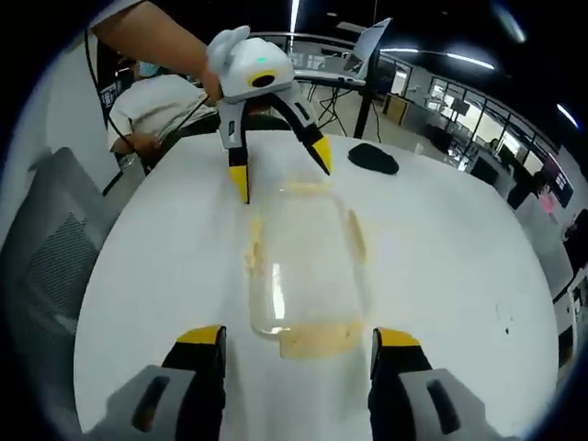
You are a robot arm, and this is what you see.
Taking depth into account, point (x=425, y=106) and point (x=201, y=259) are 217.3 in apart.
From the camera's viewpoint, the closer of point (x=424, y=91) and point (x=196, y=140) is point (x=196, y=140).
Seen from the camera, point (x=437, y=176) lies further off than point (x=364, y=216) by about 5.3 in.
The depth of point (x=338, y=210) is 9.6 in.
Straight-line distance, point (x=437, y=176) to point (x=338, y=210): 13.9 in.
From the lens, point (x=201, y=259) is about 7.2 in away.
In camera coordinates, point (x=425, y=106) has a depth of 125.3 in.
